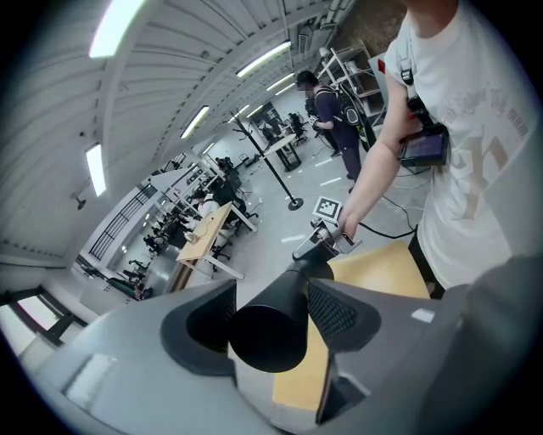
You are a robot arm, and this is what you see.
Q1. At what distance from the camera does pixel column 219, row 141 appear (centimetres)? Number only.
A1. 532

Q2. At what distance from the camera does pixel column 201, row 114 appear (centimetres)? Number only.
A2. 229

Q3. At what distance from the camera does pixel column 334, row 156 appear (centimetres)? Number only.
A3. 278

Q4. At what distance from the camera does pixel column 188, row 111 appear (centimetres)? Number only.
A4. 205

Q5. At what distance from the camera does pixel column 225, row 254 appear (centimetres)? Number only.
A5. 246

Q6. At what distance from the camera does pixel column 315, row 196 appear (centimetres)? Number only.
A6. 224

